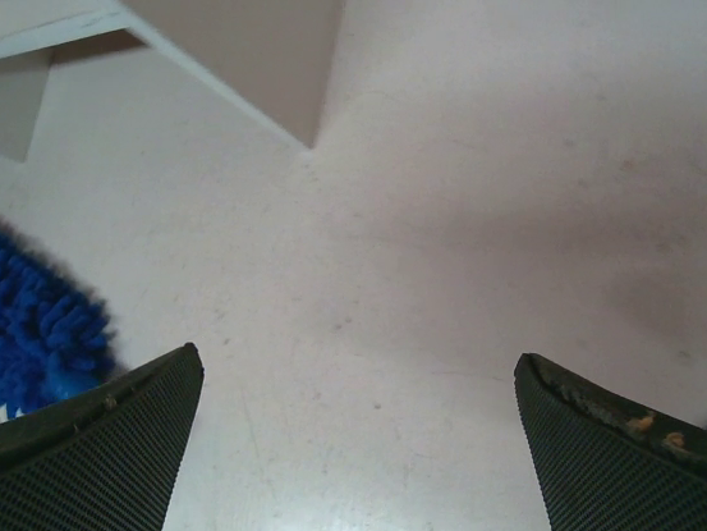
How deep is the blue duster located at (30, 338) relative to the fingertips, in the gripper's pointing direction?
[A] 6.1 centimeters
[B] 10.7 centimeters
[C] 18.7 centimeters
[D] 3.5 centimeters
[B]
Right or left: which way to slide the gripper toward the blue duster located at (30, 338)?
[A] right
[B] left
[B]
